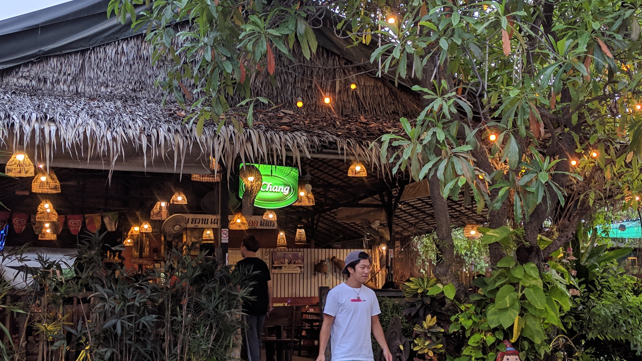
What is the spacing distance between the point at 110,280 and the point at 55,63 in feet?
8.11

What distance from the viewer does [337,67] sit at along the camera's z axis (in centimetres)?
735

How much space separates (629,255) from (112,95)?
5644 millimetres

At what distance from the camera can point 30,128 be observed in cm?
611

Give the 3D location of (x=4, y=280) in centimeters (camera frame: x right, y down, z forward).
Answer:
(-266, 84, 585)

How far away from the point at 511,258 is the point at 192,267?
9.12 feet

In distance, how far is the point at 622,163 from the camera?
6427mm

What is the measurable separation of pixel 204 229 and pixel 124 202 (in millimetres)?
1628

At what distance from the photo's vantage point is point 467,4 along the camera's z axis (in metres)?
5.07

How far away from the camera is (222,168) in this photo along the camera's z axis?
7920 mm

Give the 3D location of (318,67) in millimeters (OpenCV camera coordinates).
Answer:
(-35, -1220, 7716)

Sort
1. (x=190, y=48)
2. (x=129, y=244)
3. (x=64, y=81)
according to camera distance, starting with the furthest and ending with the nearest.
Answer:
(x=129, y=244)
(x=64, y=81)
(x=190, y=48)

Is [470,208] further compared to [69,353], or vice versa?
[470,208]

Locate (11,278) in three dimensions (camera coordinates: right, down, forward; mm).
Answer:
(-2797, 885, 6291)

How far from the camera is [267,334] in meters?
9.75

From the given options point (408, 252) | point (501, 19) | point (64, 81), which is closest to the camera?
point (501, 19)

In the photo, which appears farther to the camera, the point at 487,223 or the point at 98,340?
the point at 487,223

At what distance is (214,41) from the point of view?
18.9 ft

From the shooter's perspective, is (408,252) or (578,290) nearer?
(578,290)

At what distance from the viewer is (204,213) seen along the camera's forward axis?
1017cm

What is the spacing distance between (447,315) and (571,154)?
5.86 ft

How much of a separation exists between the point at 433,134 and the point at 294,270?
7340 mm

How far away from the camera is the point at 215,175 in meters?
7.71
